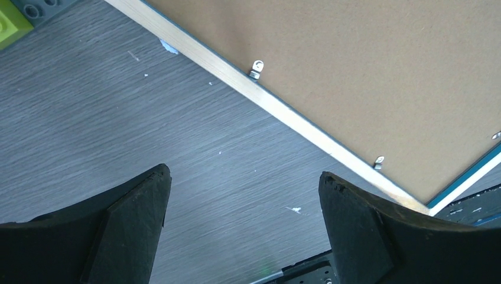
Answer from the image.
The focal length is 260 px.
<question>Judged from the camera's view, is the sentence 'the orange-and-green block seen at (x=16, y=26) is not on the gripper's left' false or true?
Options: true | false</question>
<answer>false</answer>
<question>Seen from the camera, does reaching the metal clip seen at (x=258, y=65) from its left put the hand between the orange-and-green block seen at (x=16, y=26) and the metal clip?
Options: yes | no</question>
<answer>yes</answer>
